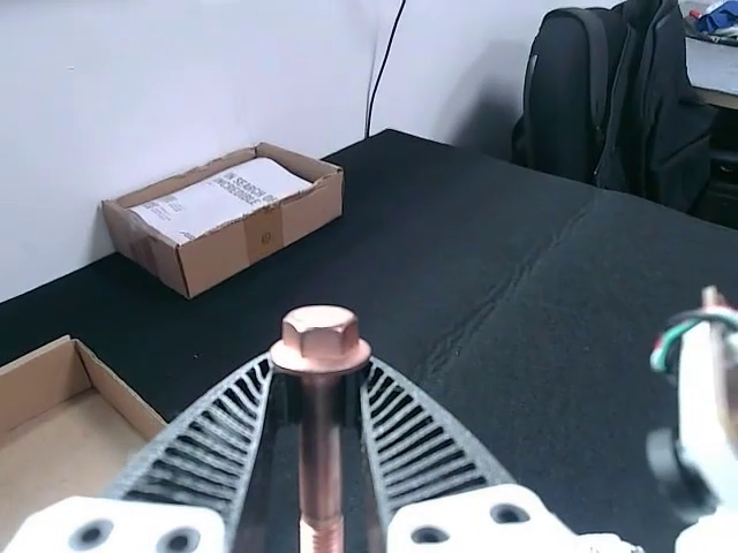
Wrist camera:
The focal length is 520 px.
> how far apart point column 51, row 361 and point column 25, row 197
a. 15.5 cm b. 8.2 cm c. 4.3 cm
a.
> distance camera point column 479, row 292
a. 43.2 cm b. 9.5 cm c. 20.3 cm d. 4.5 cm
a.
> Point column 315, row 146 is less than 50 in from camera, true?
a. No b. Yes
b.
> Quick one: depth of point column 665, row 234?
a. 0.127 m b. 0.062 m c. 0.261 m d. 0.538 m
d.
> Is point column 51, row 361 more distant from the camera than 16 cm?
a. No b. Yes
b.
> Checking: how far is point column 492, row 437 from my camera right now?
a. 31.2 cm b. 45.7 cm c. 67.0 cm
a.
